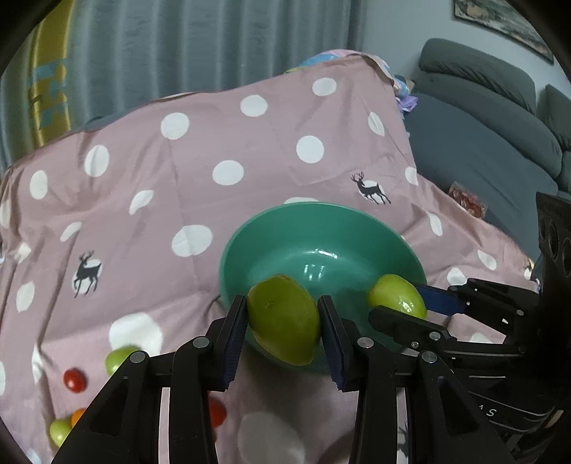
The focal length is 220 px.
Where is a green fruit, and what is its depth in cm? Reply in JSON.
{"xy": [282, 309], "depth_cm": 9.9}
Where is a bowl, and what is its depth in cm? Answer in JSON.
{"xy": [335, 250], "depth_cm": 29.9}
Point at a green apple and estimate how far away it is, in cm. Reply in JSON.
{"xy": [116, 358], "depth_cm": 14.5}
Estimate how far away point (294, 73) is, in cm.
47.7
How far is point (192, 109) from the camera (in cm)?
42.1
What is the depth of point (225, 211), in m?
0.378
